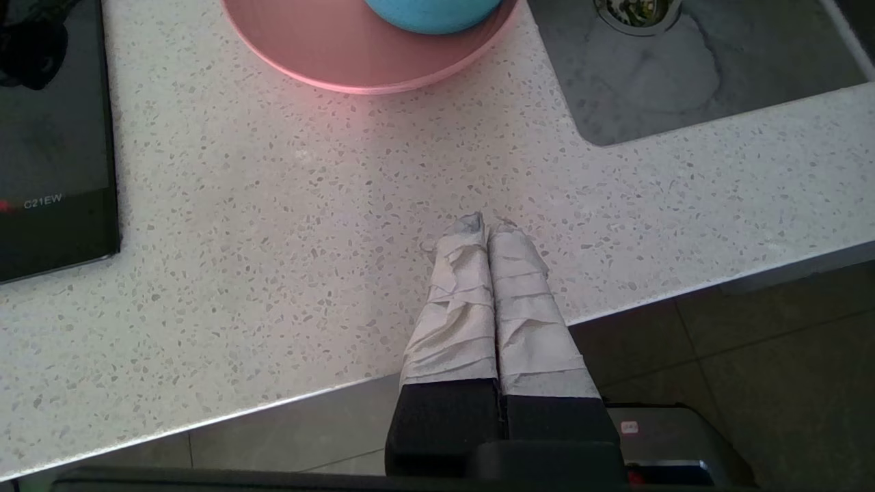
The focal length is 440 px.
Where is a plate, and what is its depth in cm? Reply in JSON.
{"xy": [329, 48], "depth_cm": 29.7}
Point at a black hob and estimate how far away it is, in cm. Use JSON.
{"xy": [54, 136], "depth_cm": 27.9}
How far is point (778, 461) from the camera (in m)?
1.061
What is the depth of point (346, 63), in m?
0.290
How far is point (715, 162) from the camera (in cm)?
27.4
